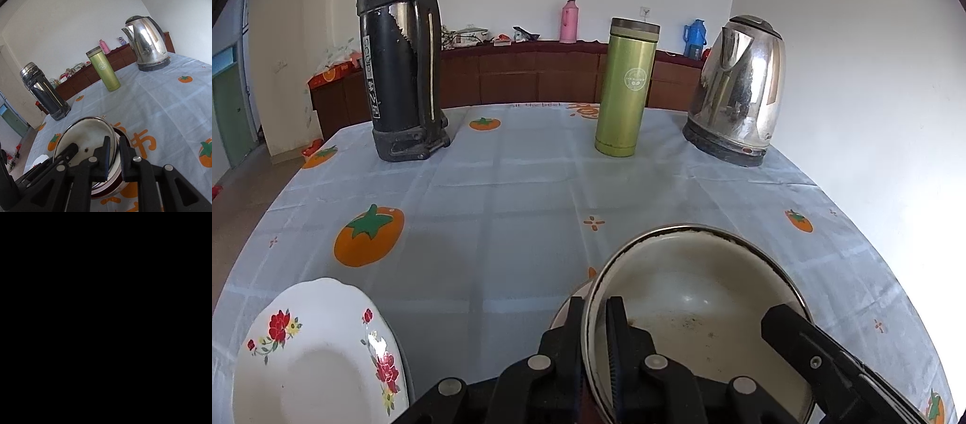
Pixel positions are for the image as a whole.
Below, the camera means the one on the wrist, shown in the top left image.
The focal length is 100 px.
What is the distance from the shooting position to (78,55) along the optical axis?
2.179m

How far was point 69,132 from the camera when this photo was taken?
15.7 centimetres

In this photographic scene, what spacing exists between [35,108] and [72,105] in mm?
3157

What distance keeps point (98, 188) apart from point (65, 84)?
7.665ft

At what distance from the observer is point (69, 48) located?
6.776ft

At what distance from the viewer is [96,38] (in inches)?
77.78

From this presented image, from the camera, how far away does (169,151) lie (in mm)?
139

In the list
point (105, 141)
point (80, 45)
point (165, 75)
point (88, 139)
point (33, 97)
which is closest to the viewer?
point (105, 141)

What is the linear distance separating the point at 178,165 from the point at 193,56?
2075mm

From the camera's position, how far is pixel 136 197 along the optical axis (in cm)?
10.7

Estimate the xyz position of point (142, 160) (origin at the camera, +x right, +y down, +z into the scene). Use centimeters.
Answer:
(2.8, 4.3, 7.0)

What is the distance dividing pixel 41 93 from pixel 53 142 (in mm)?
234

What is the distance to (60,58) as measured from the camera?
2.181 metres

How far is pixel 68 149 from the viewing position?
0.461ft

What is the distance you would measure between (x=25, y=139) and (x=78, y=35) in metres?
4.910

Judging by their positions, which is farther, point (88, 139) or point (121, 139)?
point (88, 139)

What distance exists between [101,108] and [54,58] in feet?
8.241

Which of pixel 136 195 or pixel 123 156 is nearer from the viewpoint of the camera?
pixel 123 156

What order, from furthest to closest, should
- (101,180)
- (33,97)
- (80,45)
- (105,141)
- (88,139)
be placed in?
(33,97) → (80,45) → (88,139) → (105,141) → (101,180)

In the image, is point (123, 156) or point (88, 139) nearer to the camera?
point (123, 156)

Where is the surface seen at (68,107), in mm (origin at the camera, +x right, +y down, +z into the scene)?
(-193, 3, 513)

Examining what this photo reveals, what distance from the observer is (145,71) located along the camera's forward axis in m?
0.410

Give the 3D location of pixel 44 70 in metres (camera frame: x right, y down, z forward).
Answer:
(-1.632, -0.966, 2.290)
